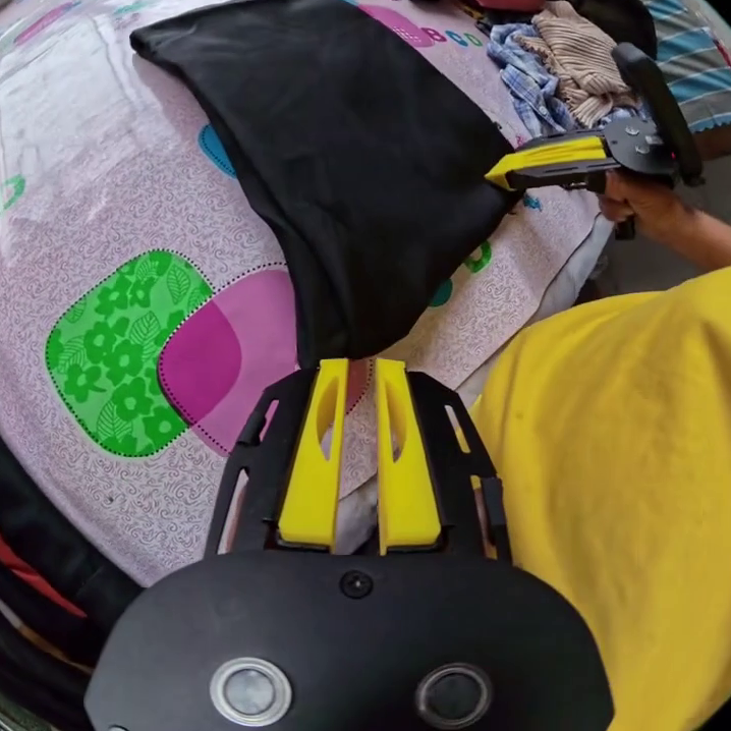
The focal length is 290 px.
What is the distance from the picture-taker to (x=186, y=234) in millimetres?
185

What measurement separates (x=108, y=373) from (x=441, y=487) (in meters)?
0.234

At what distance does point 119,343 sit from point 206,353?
73mm

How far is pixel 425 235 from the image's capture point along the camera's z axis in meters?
0.236

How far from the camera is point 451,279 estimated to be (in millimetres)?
271

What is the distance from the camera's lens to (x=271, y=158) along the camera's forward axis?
18.5cm

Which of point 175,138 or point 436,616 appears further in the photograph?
point 175,138

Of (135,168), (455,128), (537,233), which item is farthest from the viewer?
(537,233)

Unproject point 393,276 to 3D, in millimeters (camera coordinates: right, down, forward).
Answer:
(23, -72, 225)

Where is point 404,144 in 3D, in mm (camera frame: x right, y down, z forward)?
(40, -211, 225)

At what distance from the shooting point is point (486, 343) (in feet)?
0.929

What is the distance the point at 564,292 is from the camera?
35.5 cm

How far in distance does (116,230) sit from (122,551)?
277mm

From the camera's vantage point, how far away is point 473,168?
0.827ft

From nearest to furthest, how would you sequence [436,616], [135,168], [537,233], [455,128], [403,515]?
1. [436,616]
2. [403,515]
3. [135,168]
4. [455,128]
5. [537,233]

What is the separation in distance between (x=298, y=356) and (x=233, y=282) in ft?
0.254

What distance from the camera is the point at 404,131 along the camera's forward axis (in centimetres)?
22.4

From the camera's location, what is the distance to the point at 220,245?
0.195 metres

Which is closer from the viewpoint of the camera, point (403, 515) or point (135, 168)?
point (403, 515)

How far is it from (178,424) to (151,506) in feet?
0.233

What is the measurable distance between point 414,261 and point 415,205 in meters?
0.055

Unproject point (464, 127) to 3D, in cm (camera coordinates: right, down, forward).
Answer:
(11.4, -26.1, 24.1)

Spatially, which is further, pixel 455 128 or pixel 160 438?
pixel 455 128
